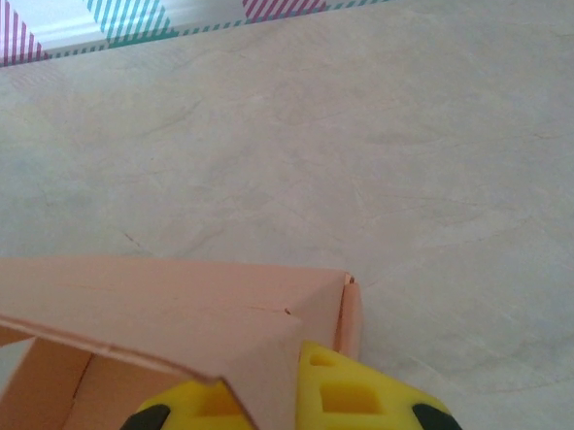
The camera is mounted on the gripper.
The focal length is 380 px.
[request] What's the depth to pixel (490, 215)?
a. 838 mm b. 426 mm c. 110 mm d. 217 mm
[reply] d
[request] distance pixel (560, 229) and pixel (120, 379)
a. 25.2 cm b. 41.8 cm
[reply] a
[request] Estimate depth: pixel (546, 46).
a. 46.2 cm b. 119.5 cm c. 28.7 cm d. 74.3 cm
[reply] c
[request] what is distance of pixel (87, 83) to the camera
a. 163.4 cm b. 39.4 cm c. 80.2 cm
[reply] b
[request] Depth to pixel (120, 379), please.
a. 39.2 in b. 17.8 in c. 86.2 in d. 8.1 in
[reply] d
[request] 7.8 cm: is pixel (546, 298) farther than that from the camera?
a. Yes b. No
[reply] a
